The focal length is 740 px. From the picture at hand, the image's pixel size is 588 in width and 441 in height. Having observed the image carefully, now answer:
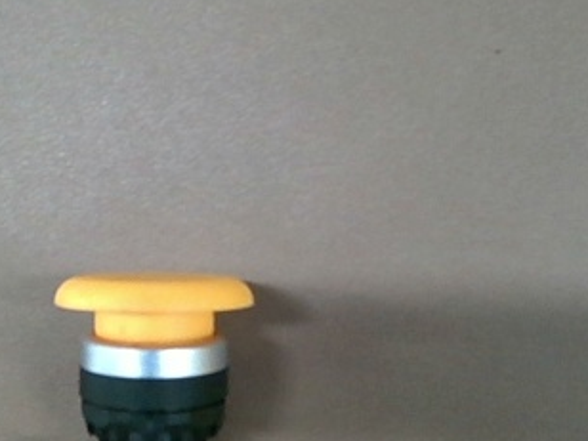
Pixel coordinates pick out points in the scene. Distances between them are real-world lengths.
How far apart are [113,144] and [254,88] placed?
0.034 m

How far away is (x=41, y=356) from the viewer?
0.541ft

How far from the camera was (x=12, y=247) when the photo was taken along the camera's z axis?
16.6cm

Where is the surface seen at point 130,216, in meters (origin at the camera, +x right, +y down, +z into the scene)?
(-0.037, -0.001, 0.165)

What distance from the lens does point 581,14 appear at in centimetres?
16.2

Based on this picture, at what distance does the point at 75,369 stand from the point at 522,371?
0.098 m

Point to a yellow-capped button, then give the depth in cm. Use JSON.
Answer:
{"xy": [155, 298], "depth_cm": 13.3}

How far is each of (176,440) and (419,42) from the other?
0.317ft

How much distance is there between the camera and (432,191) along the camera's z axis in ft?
0.533

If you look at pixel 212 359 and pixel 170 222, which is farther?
pixel 170 222

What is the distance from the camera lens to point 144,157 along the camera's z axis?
0.165 meters

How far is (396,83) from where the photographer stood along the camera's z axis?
0.163 m

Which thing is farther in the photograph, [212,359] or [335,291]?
[335,291]

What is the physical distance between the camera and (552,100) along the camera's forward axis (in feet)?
0.531

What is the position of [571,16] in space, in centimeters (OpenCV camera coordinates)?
(5.7, -4.3, 16.2)

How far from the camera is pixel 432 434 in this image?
16.2cm
